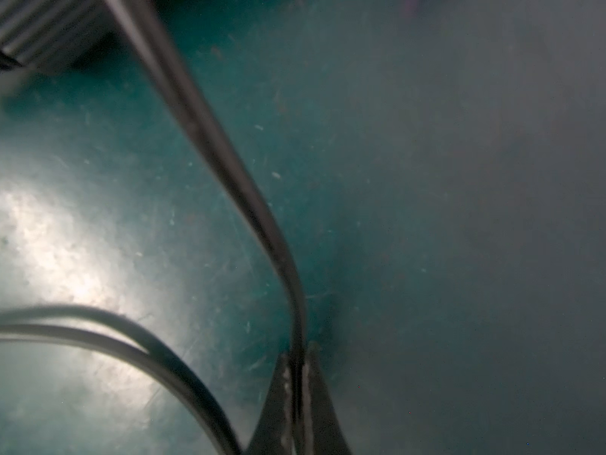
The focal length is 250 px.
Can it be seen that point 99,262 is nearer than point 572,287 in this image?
Yes

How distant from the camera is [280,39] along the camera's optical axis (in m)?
0.10

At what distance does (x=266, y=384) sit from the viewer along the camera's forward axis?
0.337 ft

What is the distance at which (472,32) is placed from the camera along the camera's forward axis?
0.368ft

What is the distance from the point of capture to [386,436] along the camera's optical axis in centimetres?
11.1

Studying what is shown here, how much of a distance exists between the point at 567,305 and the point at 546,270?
0.74 inches

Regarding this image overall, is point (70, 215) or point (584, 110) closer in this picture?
point (70, 215)

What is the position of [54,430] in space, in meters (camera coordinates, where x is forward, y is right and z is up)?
(0.091, -0.091, -0.069)

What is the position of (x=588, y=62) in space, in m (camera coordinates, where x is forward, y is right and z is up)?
(0.122, 0.132, 0.071)

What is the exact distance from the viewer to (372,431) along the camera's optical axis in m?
0.11

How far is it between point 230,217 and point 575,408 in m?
0.18

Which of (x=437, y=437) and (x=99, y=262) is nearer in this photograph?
(x=99, y=262)

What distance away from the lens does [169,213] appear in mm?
95

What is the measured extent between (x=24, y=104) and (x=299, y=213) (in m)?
0.11

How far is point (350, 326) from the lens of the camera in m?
0.11

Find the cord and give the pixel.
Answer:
(196, 114)

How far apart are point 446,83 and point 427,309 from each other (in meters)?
0.09

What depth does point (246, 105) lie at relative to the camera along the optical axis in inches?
3.88
